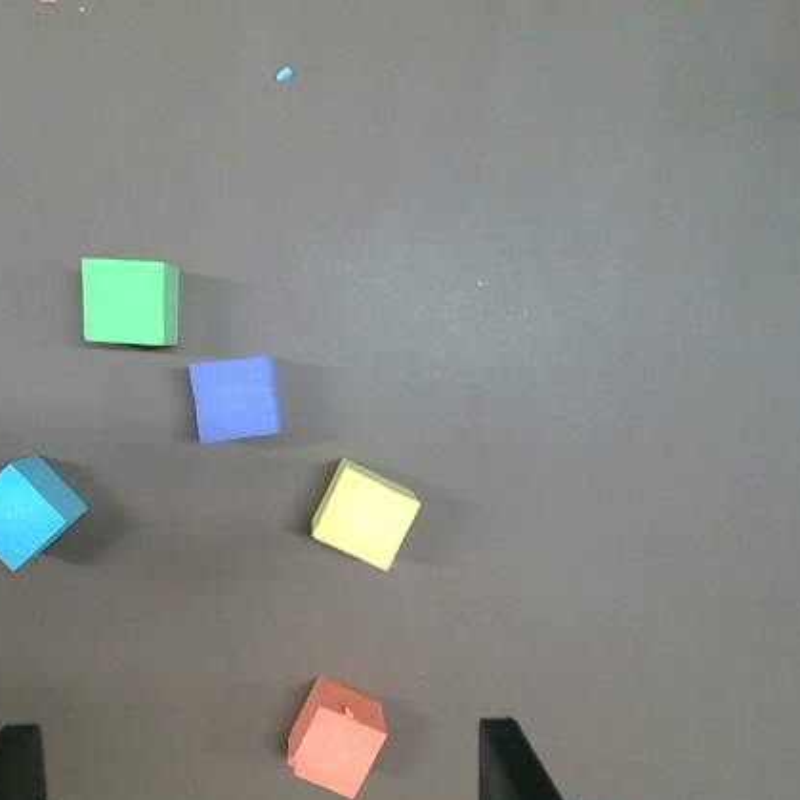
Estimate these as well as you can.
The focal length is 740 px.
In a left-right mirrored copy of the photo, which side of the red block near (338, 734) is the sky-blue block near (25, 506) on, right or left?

right

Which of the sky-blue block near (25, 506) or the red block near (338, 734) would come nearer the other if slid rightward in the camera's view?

the sky-blue block

